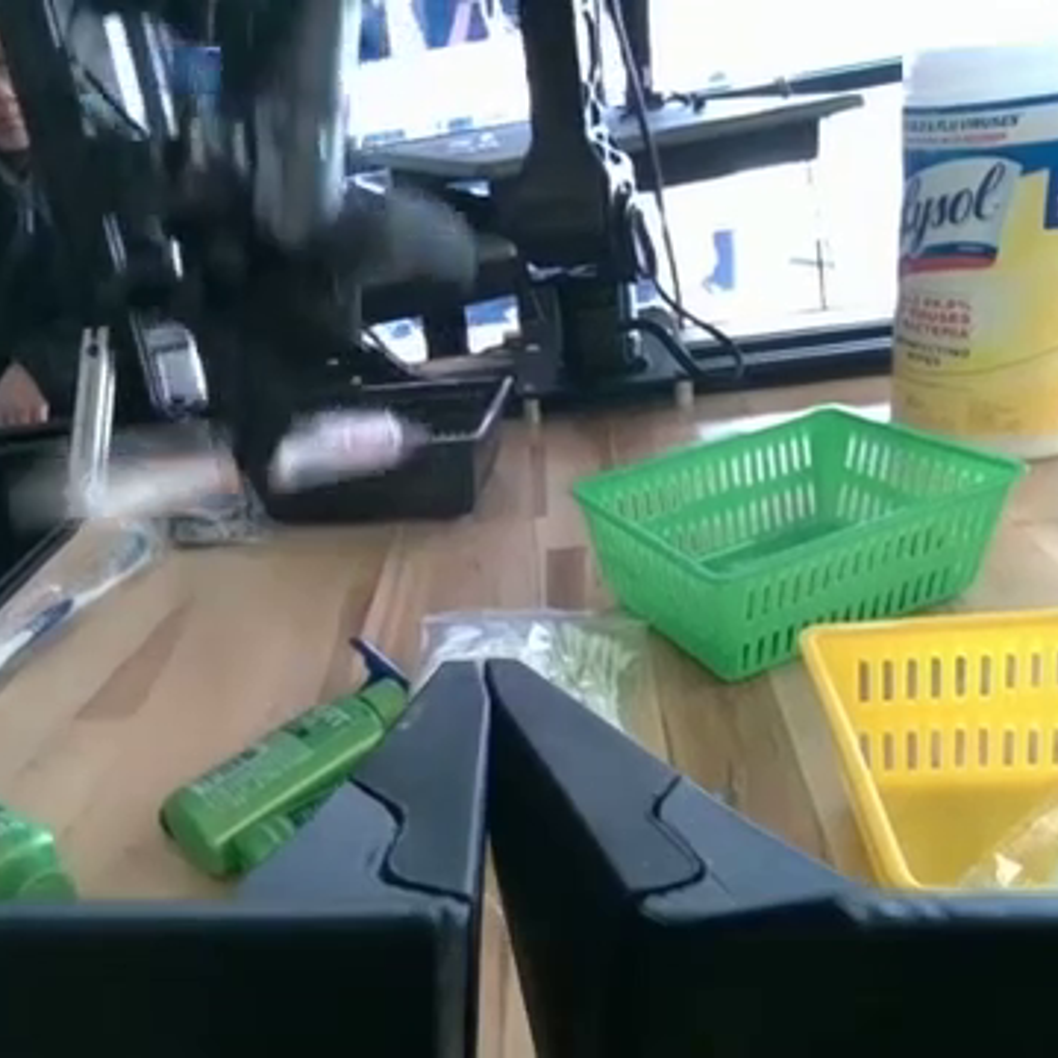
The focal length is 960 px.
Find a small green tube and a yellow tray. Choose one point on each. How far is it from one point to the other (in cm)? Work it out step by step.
Small green tube: at (251, 797), depth ≈ 32.0 cm
Yellow tray: at (983, 700), depth ≈ 29.2 cm
Difference in the image plane ≈ 23.1 cm
Depth difference = 32.0 - 29.2 = 2.8 cm
Straight-line distance = √(difference in the image plane² + depth difference²) = √(23.1² + 2.8²) = 23.3 cm
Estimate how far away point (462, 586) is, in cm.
48.3
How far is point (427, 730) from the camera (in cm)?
8.4
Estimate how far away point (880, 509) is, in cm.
43.9
